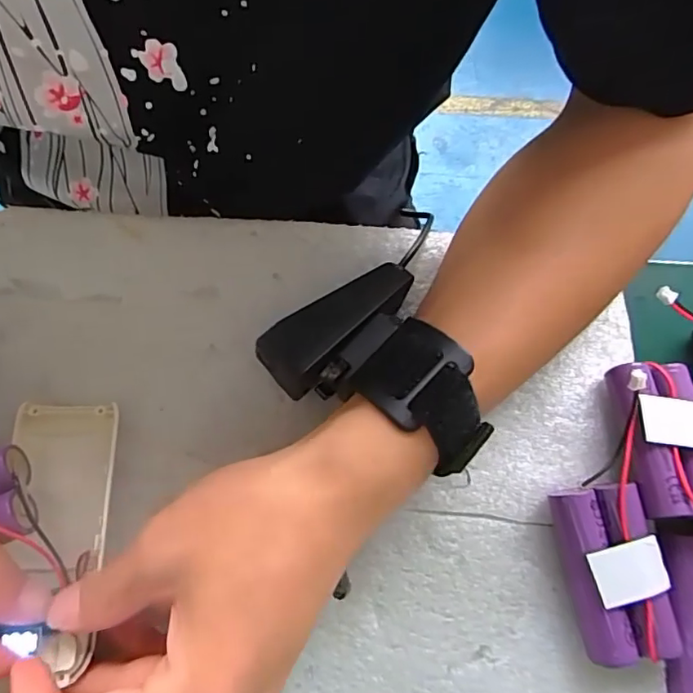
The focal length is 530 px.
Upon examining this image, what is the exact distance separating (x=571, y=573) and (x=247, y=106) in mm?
253

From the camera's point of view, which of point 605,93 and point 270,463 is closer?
point 270,463

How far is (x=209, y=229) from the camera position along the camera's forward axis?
0.256 meters

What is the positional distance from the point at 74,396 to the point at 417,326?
0.156 m

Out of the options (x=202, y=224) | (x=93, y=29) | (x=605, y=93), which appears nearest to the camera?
(x=93, y=29)

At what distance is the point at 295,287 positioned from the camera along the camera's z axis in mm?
254

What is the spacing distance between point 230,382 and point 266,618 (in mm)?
111

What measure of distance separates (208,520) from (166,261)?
0.442 ft

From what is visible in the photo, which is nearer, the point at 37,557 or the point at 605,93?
the point at 37,557

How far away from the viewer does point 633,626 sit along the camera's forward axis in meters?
0.224

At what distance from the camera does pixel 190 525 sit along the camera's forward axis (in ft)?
0.540

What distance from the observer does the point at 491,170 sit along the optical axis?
1.127 metres

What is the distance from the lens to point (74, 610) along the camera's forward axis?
17.7 centimetres

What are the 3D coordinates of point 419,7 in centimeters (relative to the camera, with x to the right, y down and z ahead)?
(2.8, -13.8, 21.8)

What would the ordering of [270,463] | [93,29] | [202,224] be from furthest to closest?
1. [202,224]
2. [93,29]
3. [270,463]

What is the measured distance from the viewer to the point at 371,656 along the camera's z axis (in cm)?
22.2

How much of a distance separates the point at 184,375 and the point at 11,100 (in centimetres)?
13.4

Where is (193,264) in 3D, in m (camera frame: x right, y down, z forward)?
(-0.076, -0.040, 0.251)

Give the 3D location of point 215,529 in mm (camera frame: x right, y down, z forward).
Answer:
(-42, 57, 163)

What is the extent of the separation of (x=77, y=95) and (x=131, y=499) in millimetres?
175

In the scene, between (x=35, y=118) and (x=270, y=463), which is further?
(x=35, y=118)

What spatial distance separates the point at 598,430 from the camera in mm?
256

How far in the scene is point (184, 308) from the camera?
0.246 m
